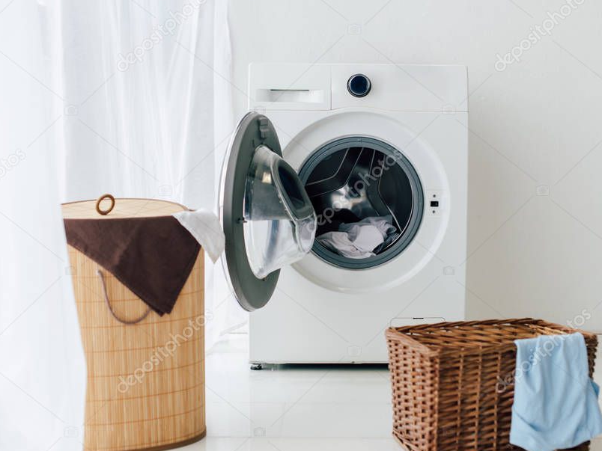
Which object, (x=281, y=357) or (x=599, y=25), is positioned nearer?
(x=281, y=357)

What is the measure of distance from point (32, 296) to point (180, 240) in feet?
1.87

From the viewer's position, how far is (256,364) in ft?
7.30

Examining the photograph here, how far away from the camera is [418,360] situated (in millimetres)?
1440

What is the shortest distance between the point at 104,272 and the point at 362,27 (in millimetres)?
1650

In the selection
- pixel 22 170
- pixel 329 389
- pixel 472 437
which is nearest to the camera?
pixel 22 170

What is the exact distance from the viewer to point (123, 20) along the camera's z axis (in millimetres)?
1893

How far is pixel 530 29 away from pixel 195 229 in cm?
182

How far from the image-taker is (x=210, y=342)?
8.00ft

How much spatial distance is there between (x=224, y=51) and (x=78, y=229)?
1310 mm

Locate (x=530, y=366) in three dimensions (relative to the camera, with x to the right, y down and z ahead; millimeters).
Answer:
(483, 298, 1419)

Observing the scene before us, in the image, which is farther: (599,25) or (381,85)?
(599,25)

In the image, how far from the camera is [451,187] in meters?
2.13

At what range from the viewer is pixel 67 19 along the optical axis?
1.48m

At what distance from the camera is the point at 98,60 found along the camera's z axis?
5.22 ft

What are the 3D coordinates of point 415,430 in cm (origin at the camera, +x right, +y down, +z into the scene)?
(25, 45, 148)

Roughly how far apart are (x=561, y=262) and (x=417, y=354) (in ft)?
5.02

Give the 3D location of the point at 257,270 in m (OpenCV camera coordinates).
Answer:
(-0.11, 0.11, 1.67)

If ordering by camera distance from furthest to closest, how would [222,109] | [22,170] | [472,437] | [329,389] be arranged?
[222,109]
[329,389]
[472,437]
[22,170]

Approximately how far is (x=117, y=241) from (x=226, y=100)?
1.19 m

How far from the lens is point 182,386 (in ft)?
5.06

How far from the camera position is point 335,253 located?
2.15 meters
